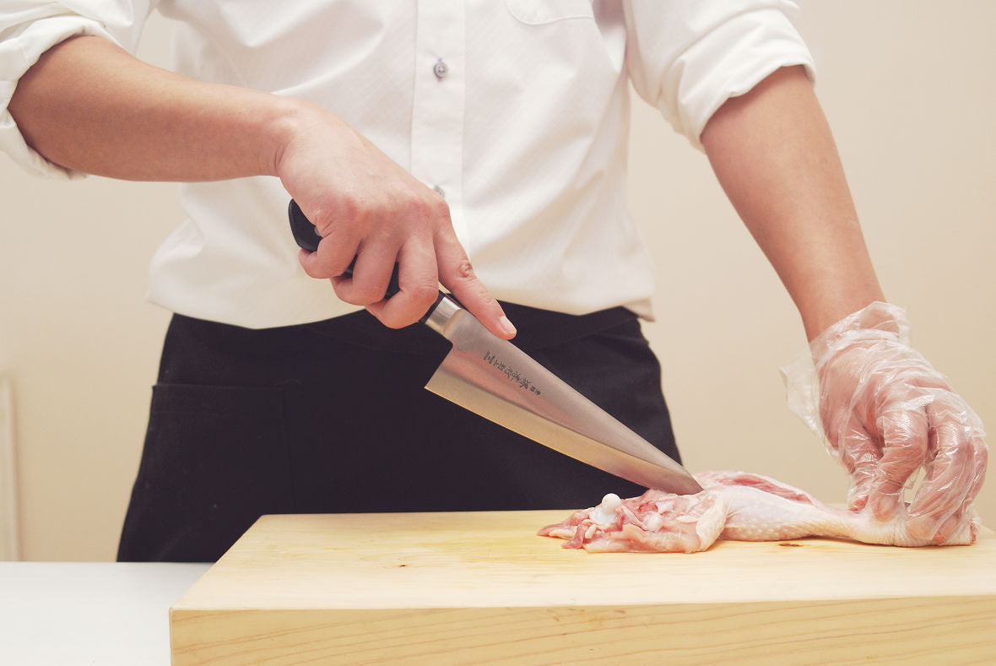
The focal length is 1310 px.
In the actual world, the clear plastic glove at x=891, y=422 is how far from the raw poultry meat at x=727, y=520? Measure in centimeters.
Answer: 11.5
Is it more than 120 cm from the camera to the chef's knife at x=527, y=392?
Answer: no
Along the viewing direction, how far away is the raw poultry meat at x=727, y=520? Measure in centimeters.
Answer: 80.5
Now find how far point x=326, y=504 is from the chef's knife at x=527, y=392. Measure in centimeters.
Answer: 18.0
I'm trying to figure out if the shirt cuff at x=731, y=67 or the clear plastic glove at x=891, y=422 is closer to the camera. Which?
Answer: clear plastic glove
